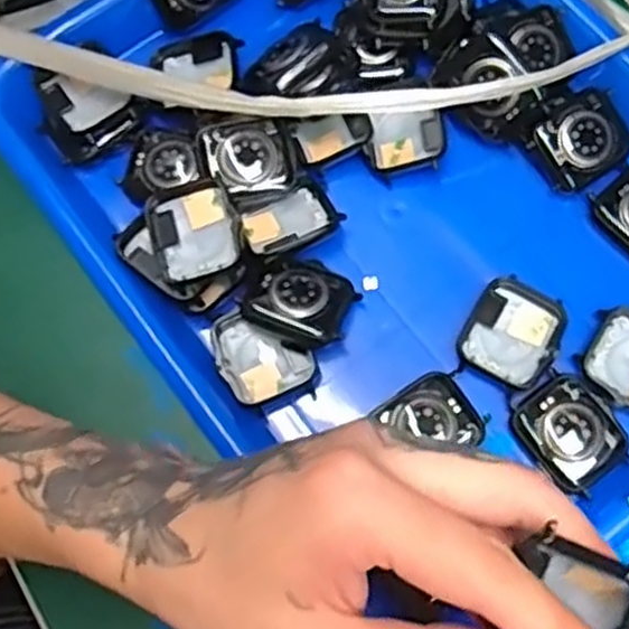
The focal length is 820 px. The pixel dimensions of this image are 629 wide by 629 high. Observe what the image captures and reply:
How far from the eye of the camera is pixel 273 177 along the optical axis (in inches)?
14.47

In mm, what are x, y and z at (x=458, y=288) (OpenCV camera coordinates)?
(64, -12, 365)

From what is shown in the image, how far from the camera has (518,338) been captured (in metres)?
0.35

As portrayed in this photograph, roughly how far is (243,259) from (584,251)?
0.15 metres

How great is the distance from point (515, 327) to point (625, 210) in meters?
0.07

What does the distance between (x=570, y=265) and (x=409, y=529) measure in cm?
19.4

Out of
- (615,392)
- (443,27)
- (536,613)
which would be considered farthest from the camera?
(443,27)

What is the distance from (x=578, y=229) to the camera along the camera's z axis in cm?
36.6

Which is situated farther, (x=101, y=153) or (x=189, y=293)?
(x=101, y=153)

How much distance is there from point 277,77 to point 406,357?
0.14 metres

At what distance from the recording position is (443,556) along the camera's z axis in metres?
0.21

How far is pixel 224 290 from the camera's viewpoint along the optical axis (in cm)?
35.9

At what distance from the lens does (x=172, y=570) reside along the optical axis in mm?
238

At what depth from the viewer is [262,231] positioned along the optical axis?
1.226ft

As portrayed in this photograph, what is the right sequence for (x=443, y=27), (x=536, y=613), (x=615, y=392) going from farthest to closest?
(x=443, y=27), (x=615, y=392), (x=536, y=613)

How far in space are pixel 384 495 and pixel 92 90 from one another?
26.6 centimetres

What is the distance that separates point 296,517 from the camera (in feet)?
0.71

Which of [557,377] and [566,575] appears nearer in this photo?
[566,575]

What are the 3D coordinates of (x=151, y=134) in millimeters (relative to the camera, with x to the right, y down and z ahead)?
(-75, -83, 388)

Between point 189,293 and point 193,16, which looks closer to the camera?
point 189,293

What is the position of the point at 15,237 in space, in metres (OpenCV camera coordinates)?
(-0.149, -0.039, 0.424)

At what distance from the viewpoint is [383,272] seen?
0.37 m

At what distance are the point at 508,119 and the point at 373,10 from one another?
8.1 cm
